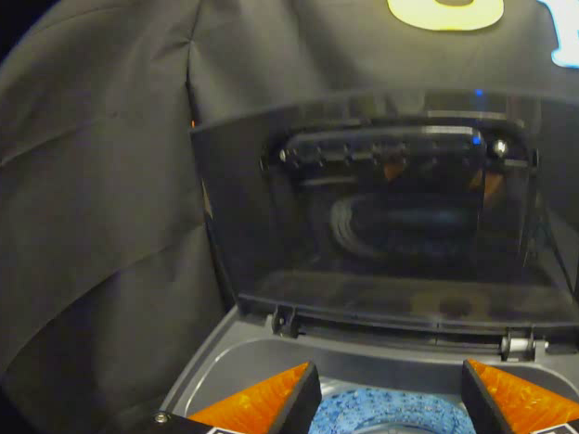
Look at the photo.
Relative to the camera, the point at (x=314, y=147) sits at a depth of 216 mm.
Behind the point at (x=521, y=369), at a greater camera distance, sits the grey top-loading washing machine at (x=239, y=360), by 127 mm.
Given the point at (x=186, y=203) and the point at (x=309, y=112), the farther one from the lens is the point at (x=186, y=203).
The point at (x=178, y=270) lies at roughly 663 mm from the camera.
The photo places the point at (x=506, y=207) at a depth of 166 mm.
